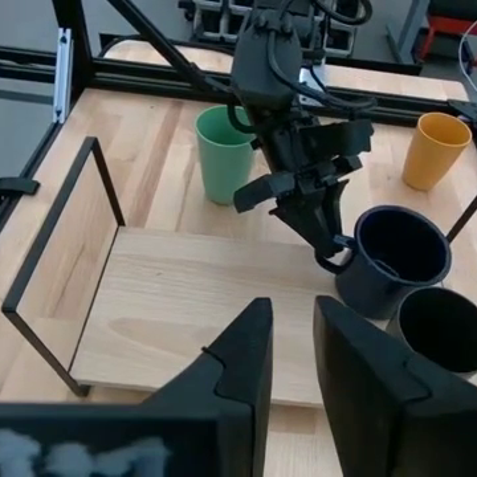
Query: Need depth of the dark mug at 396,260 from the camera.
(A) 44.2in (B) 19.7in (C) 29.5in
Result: B
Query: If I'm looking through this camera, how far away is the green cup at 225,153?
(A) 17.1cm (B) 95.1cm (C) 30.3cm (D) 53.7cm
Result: D
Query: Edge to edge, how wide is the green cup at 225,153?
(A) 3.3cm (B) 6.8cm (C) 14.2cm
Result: B
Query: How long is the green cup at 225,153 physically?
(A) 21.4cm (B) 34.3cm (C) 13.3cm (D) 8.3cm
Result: C
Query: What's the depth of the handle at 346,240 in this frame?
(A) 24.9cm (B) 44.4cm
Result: B
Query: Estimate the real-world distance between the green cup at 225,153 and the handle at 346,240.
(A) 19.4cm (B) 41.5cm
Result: A
